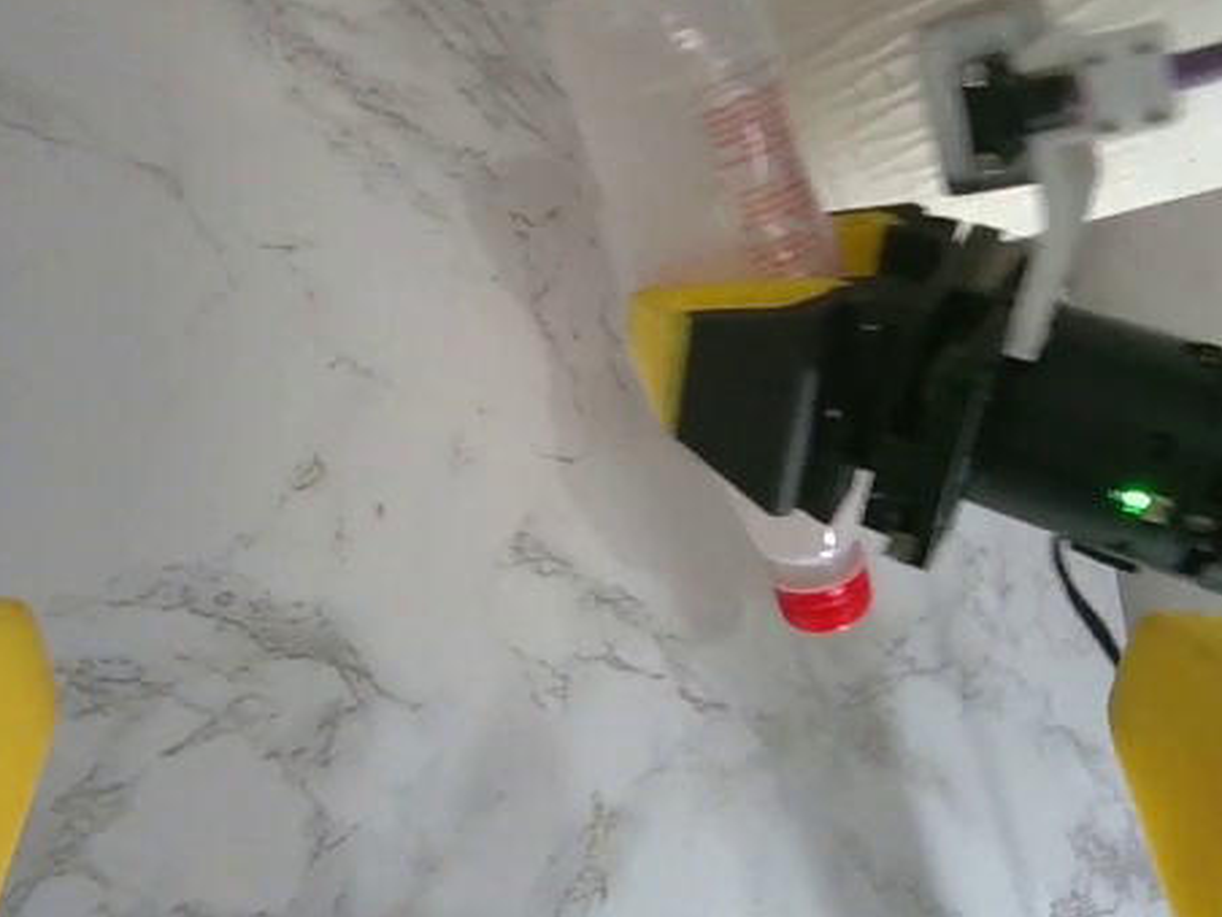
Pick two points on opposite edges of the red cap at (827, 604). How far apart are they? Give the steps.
Real size ~ 2.8 cm
Opposite edges: (784, 616), (870, 593)
Size in pixels = sqrt((870 - 784)**2 + (616 - 593)**2) = 89 px
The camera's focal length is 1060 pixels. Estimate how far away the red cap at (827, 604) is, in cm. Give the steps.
Depth = focal length * real size / size in pixels = 1060 * 2.8 / 89 = 33.3 cm
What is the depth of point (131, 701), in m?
0.26
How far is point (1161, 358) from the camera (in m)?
0.24
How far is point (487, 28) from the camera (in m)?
0.42
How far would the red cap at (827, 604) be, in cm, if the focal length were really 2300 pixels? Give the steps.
Depth = focal length * real size / size in pixels = 2300 * 2.8 / 89 = 72.4 cm
